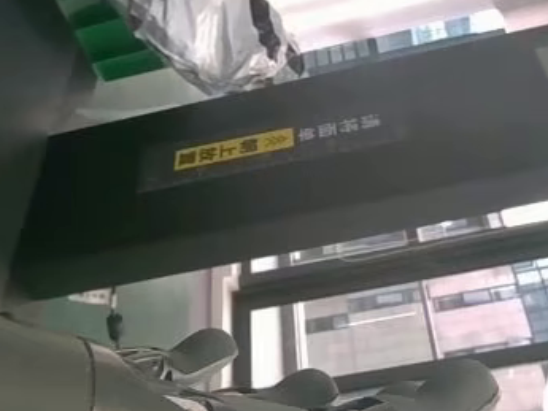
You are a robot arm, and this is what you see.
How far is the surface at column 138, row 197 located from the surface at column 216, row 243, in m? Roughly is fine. Approx. 0.08 m.
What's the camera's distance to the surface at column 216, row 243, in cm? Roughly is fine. Approx. 46 cm.
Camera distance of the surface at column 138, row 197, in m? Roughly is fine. Approx. 0.50 m.
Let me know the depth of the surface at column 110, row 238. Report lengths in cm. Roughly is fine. Approx. 48 cm.
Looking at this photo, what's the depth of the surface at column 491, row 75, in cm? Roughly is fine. Approx. 49 cm.
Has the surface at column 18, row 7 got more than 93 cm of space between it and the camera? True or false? False.
